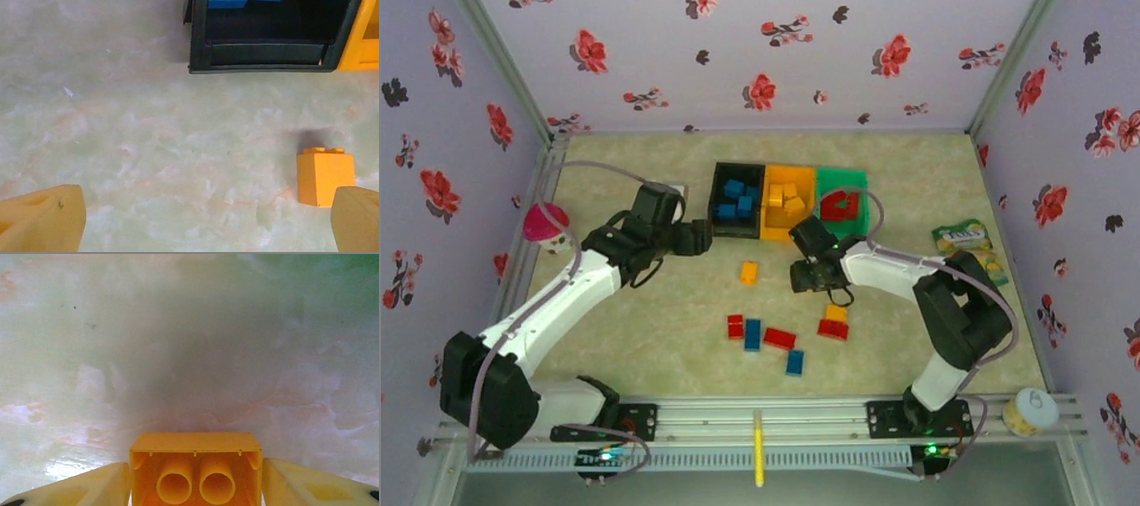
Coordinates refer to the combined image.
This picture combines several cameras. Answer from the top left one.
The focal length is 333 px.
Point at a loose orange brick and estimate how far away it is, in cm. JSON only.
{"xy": [325, 177], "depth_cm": 24.3}
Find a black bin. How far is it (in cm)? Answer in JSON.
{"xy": [198, 3], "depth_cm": 21.7}
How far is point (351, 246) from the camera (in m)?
0.08
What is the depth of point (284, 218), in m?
0.26
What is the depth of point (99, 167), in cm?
24.9
